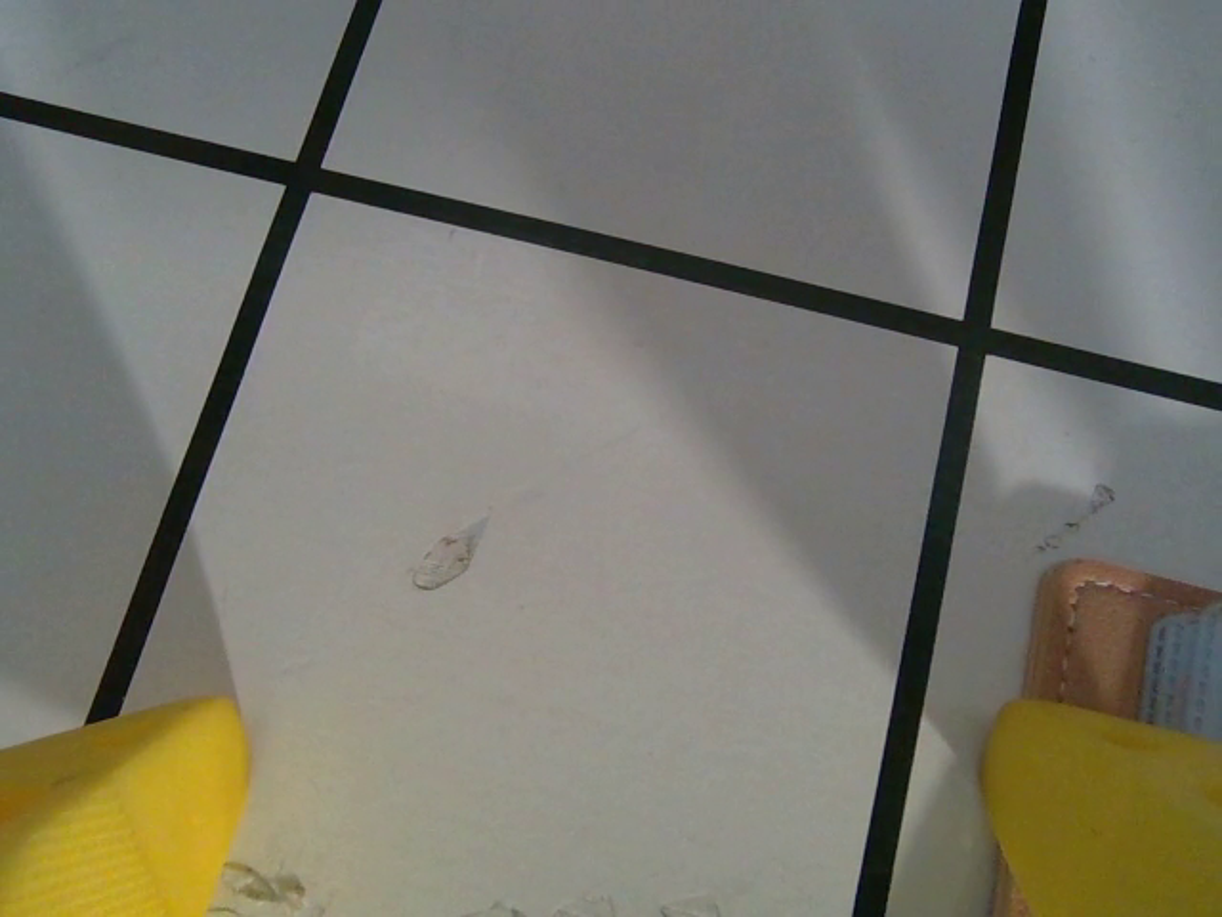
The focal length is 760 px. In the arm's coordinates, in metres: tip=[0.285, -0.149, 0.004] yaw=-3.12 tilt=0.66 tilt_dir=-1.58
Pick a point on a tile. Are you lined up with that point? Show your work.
Tile: at (634, 711)
Where the gripper would land if it went straight down: (618, 735)
Error right in the picture ≈ 0.002 m
Error up in the picture ≈ 0.003 m
Picture right, in the arm's axes = (cos(yaw), sin(yaw)) = (cos(-3.12), sin(-3.12)) = (-1.000, -0.022)
Picture up, in the arm's axes = (-sin(yaw), cos(yaw)) = (0.022, -1.000)
Move = error right × picture right + error up × picture up = 0.002 × (-1.000, -0.022) + 0.003 × (0.022, -1.000) = (-0.002, -0.003) m
Target = tip + move = (0.285, -0.149) + (-0.002, -0.003) = (0.283, -0.152) m
Distance to move = √((-0.002)² + (-0.003)²) = 0.004 m
Lined up (within 0.02 m)? 0.004 < 0.02, so yes
